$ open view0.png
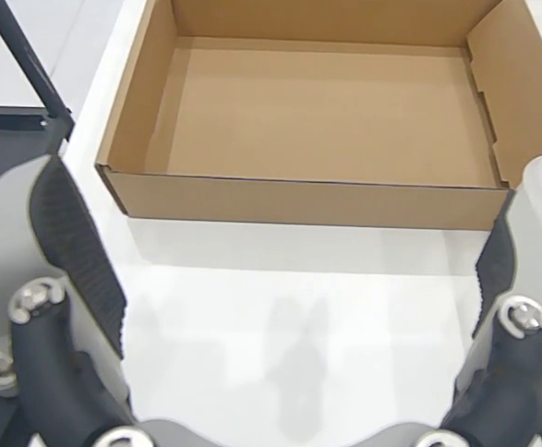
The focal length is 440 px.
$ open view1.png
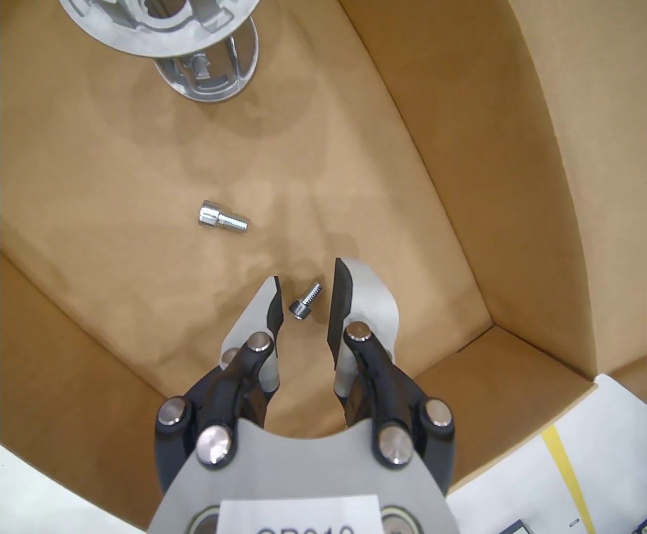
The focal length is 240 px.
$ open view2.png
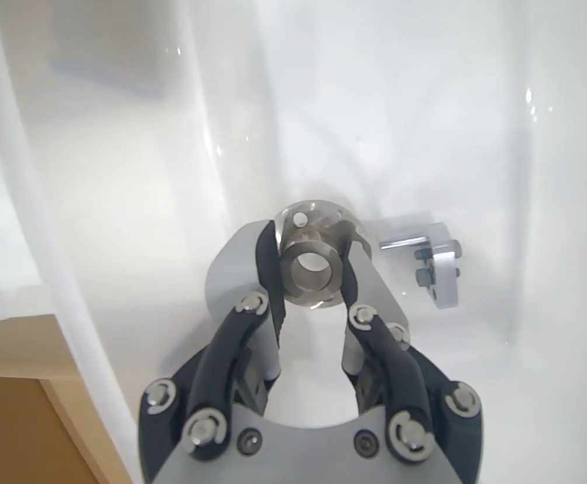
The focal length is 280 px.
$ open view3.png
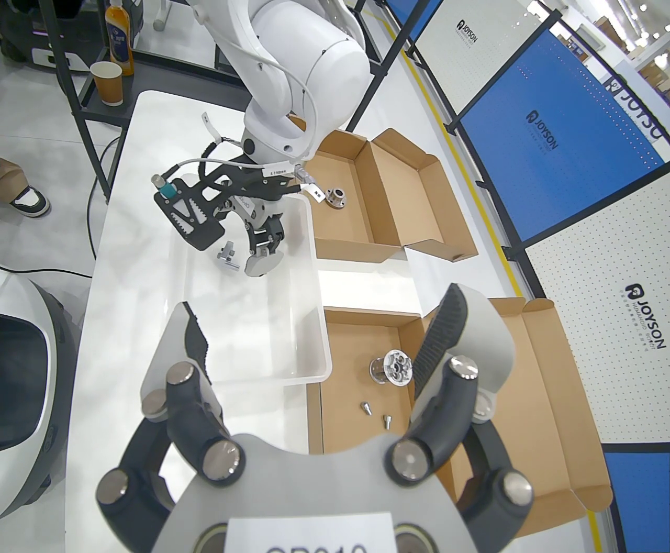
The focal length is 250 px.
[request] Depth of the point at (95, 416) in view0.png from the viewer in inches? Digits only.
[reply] 2.9
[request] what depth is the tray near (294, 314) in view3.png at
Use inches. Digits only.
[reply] 16.5
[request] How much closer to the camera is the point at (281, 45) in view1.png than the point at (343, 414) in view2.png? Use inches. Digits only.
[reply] 3.4
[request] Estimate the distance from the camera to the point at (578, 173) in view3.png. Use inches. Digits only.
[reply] 53.9
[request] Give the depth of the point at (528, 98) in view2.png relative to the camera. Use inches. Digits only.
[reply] 5.0
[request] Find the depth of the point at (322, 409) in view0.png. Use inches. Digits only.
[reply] 10.7
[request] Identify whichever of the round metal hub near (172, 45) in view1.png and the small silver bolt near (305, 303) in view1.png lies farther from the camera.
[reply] small silver bolt
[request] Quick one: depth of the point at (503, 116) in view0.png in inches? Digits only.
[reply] 13.9
